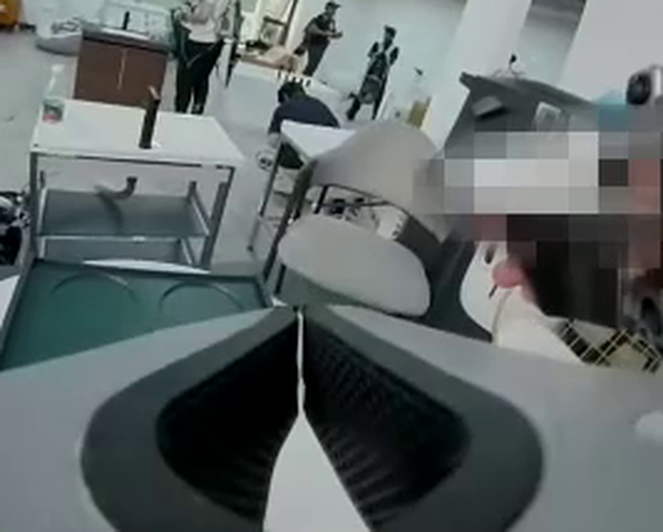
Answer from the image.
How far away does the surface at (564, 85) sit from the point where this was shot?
2.047 m
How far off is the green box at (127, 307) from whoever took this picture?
0.336 m
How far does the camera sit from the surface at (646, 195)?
0.115 m
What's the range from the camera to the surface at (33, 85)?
2.740 m
